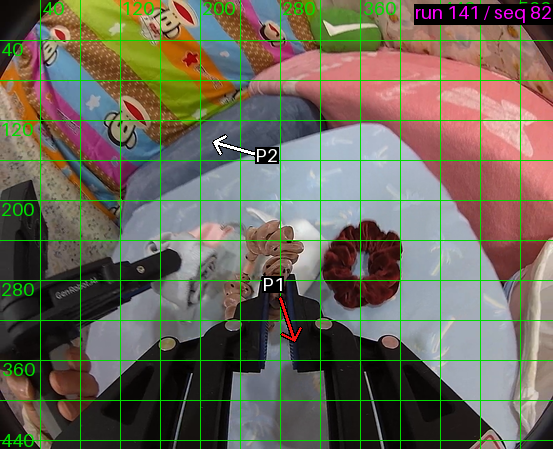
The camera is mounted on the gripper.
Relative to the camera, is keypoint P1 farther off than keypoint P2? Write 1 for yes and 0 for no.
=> 0
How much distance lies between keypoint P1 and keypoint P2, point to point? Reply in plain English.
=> The segment joining keypoint P1 and keypoint P2 has a length of 63.1 centimeters.
